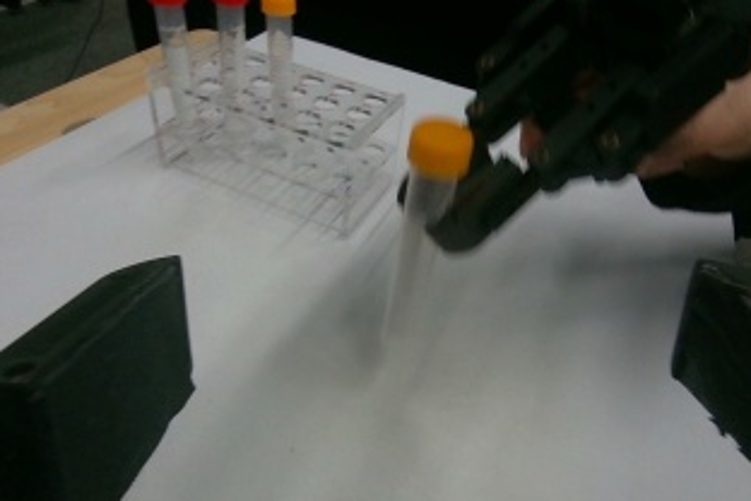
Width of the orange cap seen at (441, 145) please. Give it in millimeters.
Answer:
21 millimetres
